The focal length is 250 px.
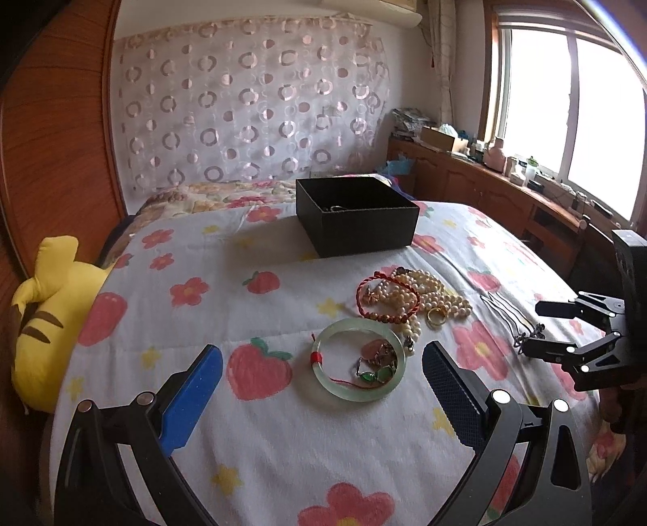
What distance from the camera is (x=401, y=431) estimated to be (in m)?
0.13

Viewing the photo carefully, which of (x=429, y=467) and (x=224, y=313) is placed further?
(x=224, y=313)

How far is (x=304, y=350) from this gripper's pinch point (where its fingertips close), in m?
0.06

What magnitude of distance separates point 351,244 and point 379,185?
13.9 cm

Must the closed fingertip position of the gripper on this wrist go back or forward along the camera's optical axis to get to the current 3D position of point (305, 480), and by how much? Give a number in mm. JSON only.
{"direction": "back", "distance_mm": 22}

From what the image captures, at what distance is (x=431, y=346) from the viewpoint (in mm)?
99

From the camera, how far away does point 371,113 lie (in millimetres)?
1834

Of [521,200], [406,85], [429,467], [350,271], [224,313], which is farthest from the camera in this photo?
[406,85]

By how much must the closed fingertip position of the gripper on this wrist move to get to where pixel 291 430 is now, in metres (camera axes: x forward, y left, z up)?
(0.004, 0.020, -0.063)

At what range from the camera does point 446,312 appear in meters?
0.21

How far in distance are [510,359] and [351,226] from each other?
0.711ft

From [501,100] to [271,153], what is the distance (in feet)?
6.59

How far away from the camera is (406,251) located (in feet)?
1.01

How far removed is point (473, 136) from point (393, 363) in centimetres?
220.9

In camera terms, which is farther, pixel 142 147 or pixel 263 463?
pixel 142 147

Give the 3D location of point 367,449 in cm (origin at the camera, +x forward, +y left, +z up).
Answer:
(12.5, -2.8, -10.8)

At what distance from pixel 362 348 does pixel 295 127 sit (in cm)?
205.3

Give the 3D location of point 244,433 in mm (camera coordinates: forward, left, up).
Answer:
(128, 50, -100)

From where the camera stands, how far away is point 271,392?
0.15 meters

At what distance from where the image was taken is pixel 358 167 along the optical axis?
211.8 centimetres

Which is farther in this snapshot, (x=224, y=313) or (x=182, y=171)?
(x=182, y=171)

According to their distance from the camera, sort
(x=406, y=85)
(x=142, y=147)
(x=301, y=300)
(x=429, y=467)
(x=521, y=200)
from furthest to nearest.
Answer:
(x=406, y=85)
(x=142, y=147)
(x=521, y=200)
(x=301, y=300)
(x=429, y=467)

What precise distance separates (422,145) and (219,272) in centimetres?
198.2

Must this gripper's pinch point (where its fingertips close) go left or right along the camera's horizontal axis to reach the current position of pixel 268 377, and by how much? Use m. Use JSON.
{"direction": "left", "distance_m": 0.039}

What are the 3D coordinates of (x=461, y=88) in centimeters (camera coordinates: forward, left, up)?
(144.0, -119.7, 161.9)

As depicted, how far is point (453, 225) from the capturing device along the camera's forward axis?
1.281ft

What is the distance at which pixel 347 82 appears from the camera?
5.292ft
